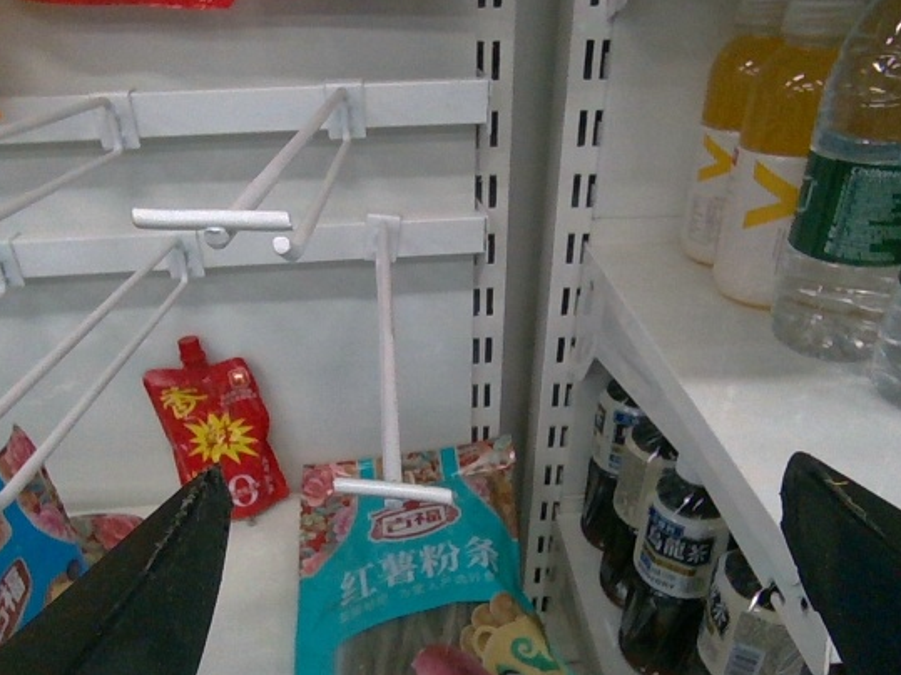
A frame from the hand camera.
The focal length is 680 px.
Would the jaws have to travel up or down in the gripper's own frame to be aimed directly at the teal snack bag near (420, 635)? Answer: Down.
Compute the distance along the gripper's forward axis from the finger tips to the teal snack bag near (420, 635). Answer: 8.6 inches.
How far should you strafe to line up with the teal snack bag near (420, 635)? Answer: 0.9 inches to the left.
